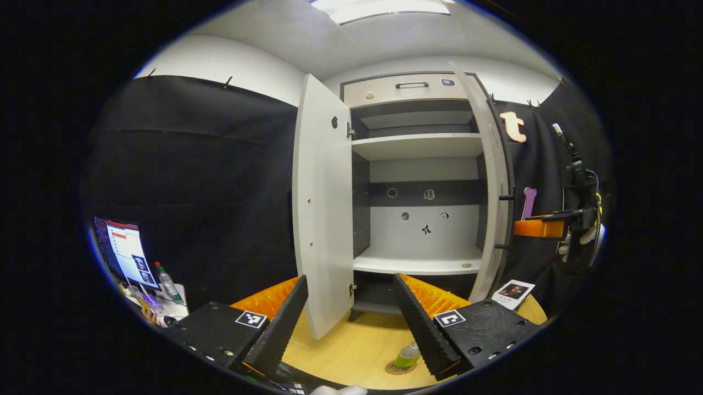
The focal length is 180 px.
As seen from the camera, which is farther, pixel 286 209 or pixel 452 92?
pixel 286 209

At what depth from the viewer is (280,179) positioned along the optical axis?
100.4 centimetres

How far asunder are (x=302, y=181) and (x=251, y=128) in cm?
79.0

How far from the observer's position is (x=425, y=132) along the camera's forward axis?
669 mm

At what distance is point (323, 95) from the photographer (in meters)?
0.37

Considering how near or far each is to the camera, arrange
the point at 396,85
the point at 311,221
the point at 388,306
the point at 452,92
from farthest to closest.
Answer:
the point at 388,306
the point at 396,85
the point at 452,92
the point at 311,221

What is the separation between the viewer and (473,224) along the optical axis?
64.1 cm

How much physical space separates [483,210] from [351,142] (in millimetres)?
578

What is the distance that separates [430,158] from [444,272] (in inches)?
20.28

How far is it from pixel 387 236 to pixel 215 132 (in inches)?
40.42

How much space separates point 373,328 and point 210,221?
3.029 ft

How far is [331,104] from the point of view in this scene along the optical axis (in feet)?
1.34

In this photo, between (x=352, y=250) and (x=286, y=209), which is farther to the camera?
(x=286, y=209)

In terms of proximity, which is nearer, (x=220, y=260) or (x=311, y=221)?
(x=311, y=221)

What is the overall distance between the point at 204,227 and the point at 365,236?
2.544 feet

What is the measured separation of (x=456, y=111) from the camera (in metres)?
0.48

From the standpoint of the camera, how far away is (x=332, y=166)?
1.376ft

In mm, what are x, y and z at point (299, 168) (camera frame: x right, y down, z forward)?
(-101, -67, 307)

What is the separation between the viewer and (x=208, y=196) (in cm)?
63.4

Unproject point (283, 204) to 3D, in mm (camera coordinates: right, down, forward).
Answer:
(-437, 29, 1029)

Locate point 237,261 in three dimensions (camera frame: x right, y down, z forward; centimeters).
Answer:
(-64.0, 37.6, 75.9)

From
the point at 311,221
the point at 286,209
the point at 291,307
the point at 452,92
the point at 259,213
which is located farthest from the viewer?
the point at 286,209

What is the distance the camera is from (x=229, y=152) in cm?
70.8
